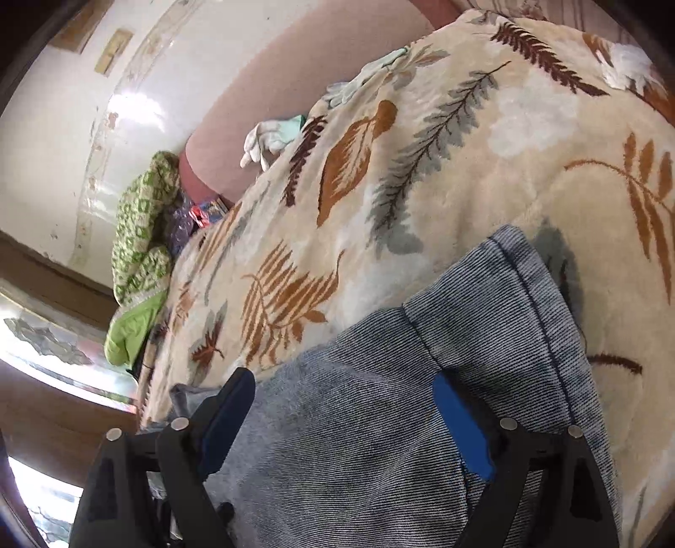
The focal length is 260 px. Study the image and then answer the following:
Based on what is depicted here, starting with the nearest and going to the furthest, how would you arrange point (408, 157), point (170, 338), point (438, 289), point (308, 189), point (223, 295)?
point (438, 289) < point (408, 157) < point (308, 189) < point (223, 295) < point (170, 338)

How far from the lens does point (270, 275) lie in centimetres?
27.3

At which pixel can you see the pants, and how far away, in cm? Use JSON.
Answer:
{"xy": [485, 321], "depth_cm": 9.2}

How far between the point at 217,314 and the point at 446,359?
0.323 metres

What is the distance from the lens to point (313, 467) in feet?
0.426

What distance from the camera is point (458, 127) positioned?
0.166 meters

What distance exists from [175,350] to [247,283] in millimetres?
287

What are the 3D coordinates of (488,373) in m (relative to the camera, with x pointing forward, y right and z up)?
(0.089, 0.058, -0.030)

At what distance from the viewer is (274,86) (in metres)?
0.378

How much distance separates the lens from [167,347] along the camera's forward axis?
1.655ft

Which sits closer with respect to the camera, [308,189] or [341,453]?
[341,453]

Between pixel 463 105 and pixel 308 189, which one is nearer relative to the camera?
pixel 463 105

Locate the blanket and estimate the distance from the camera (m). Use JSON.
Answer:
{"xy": [464, 169], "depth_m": 0.151}

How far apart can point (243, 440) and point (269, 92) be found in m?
0.573

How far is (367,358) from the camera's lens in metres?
0.124

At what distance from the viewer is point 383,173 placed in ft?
0.606

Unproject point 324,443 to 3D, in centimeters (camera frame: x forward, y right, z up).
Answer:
(13.2, -1.0, -8.3)

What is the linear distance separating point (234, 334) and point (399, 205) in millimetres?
227

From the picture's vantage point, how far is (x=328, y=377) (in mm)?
141
